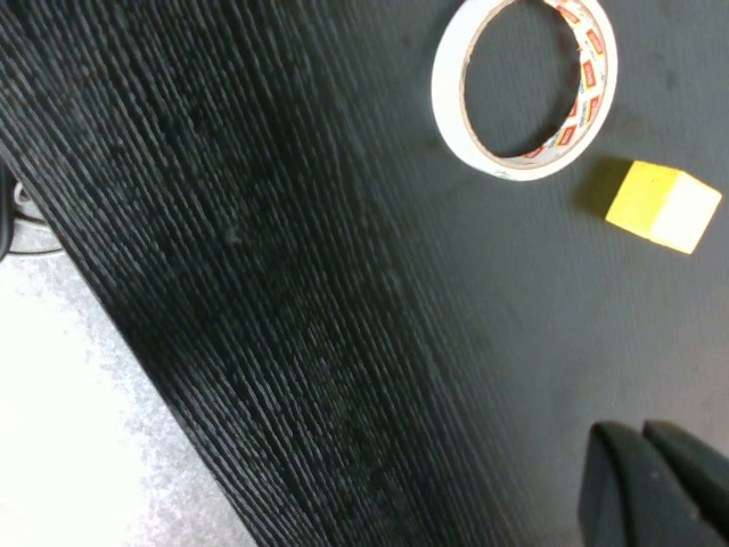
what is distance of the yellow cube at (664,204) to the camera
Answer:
about 15.3 inches
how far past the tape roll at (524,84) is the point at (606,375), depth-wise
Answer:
about 3.4 inches
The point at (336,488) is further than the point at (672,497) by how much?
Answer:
about 12.5 inches
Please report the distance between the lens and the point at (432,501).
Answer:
about 17.3 inches
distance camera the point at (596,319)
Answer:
about 17.5 inches
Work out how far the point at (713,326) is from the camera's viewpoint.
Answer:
about 19.2 inches
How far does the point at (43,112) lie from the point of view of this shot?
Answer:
about 11.1 inches
